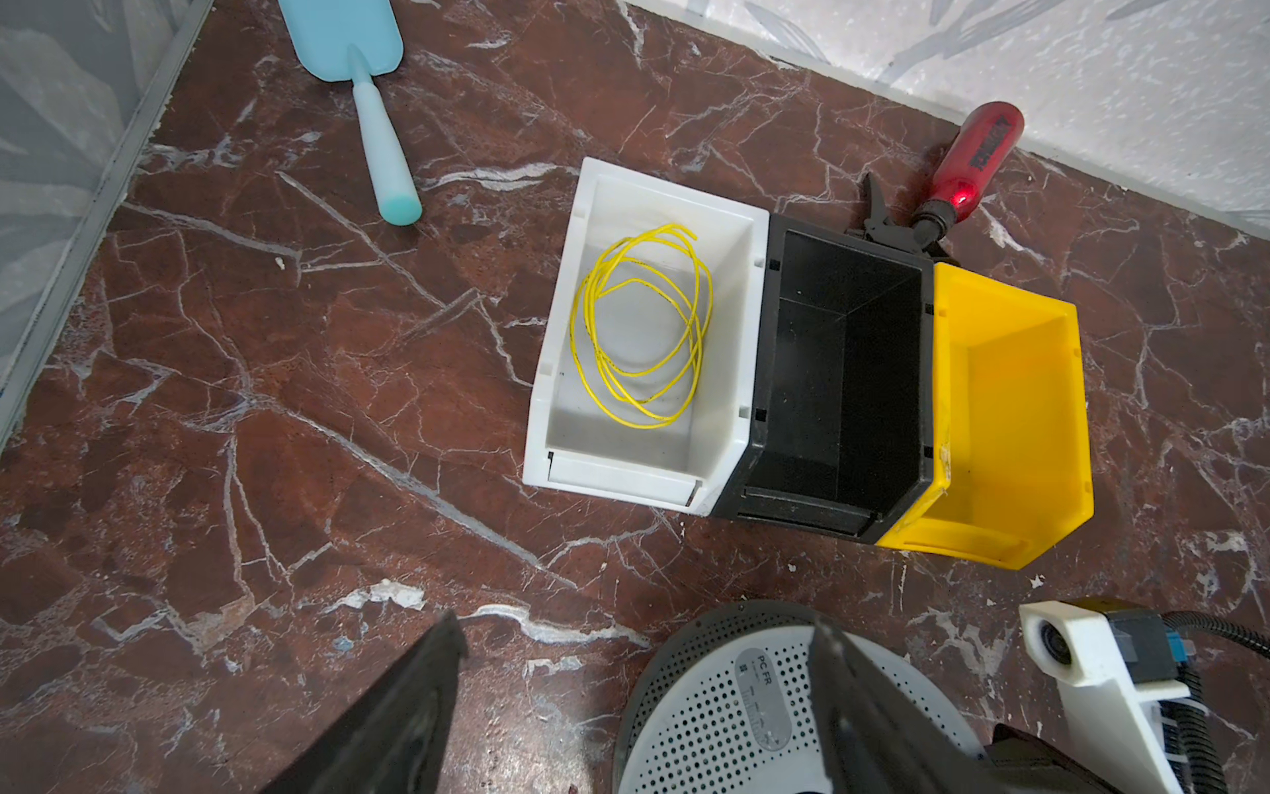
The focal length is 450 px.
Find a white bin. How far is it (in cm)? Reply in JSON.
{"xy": [650, 478], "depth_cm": 27.4}
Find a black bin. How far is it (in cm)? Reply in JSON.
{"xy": [835, 467], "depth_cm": 34.5}
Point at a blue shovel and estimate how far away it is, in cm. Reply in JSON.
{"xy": [346, 37], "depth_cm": 31.7}
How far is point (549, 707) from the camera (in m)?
0.278
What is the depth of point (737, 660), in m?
0.239
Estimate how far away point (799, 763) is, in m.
0.237
